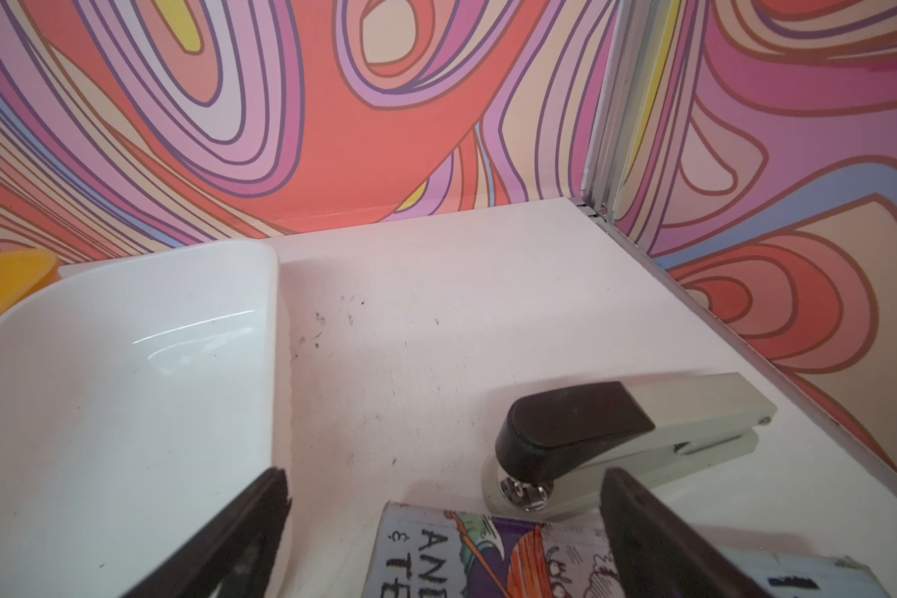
Sorting the image centre and the white tub near (120, 370) by x ascending, which comes first, the object or the centre?
The object.

If you crop this photo from the top edge downward, is the printed card near (497, 553) the last of the two to be cut away, compared with the stapler near (629, 438)?
Yes.

To push the stapler near (629, 438) out of the shot without it ever being centred, should the camera turn left or right?
Left.

Which way should the camera pan to push the stapler near (629, 438) out of the frame as quickly as possible: right or left?
Left.

